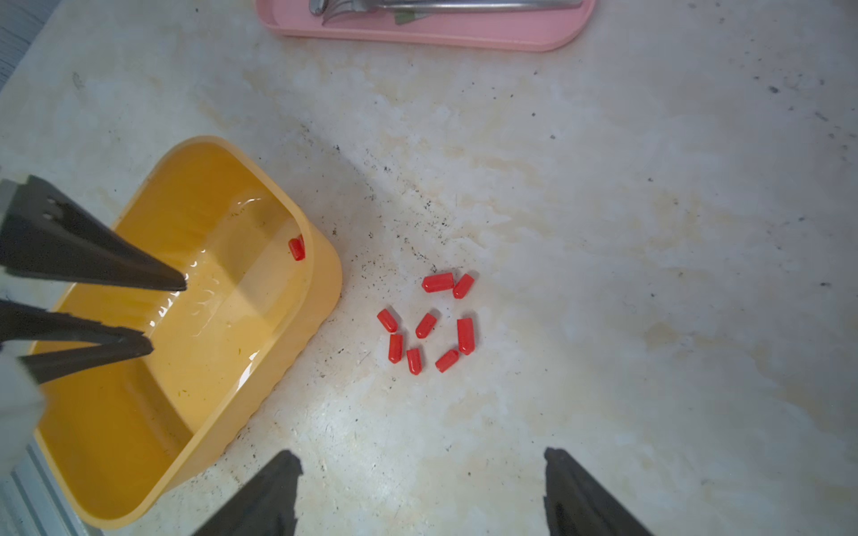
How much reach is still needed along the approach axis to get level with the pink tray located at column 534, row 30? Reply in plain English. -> Close to 0.230 m.
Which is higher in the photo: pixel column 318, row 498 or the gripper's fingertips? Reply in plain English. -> The gripper's fingertips are higher in the photo.
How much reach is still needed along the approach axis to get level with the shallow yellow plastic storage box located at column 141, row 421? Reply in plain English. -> Close to 0.118 m.
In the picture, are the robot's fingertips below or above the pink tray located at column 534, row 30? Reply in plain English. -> In the picture, the robot's fingertips are below the pink tray located at column 534, row 30.
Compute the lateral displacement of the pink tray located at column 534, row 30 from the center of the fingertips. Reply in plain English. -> I'd say 0.084 m to the right.
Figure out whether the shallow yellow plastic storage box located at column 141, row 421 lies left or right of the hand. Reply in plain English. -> Left, that's it.
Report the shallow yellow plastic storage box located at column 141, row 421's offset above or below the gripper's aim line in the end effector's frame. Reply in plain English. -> It's 0.129 m down.
